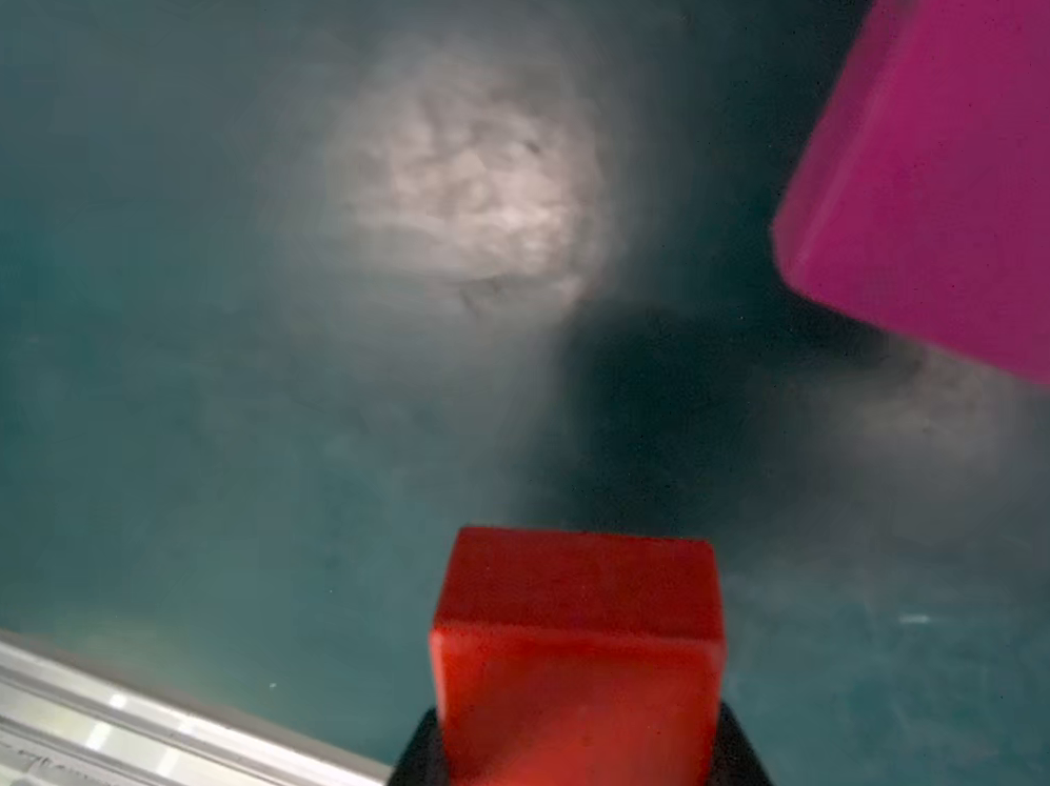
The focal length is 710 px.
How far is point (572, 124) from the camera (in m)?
0.08
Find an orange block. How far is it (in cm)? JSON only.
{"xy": [577, 622], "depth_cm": 7.4}
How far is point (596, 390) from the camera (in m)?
0.10
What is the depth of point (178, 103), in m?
0.09
